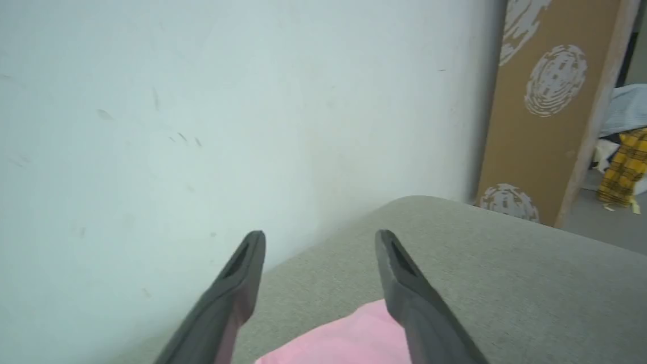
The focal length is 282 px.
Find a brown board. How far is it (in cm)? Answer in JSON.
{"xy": [543, 113], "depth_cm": 77.8}
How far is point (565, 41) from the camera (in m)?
0.651
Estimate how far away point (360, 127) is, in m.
0.616
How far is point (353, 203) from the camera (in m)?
0.688
